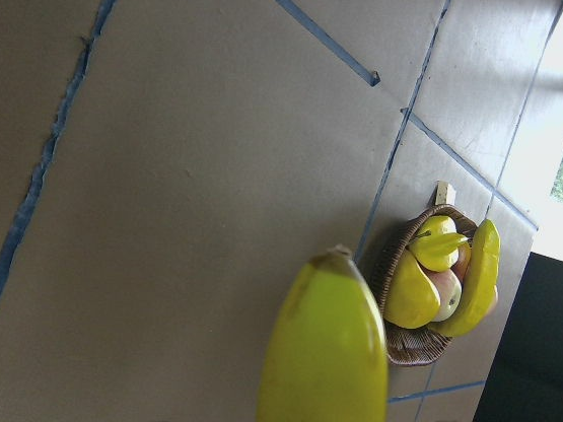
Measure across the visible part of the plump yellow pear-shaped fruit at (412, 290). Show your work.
Physical size ≈ 6.3 cm
Endpoints: (391, 284), (439, 299)
Size in the image = √((439 - 391)² + (299 - 284)²) = 50 px
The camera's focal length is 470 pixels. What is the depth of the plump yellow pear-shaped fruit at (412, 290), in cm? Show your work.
Depth = focal length · physical size / size in the image = 470 · 6.3 / 50 = 59.2 cm
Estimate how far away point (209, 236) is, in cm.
39.9
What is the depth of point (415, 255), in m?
0.596
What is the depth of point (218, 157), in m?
0.387
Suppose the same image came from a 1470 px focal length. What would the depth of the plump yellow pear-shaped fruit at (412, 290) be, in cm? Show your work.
Depth = focal length · physical size / size in the image = 1470 · 6.3 / 50 = 185.2 cm
